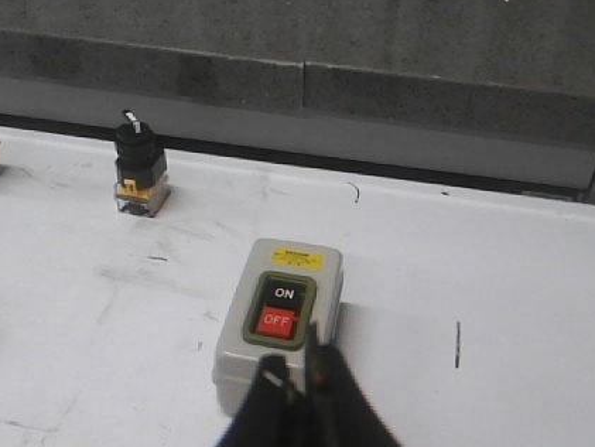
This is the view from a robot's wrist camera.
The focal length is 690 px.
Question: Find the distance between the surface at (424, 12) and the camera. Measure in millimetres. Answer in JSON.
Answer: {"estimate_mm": 587}

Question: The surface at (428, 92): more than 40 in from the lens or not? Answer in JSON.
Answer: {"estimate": false}

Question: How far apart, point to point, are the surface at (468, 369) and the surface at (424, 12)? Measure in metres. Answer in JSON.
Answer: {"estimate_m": 0.316}

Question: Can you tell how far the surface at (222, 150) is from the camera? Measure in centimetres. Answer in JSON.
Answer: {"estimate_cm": 59.2}

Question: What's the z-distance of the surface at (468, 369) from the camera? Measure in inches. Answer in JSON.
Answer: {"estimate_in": 16.3}

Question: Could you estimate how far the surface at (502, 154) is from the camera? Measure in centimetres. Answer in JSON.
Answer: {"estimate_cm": 54.0}

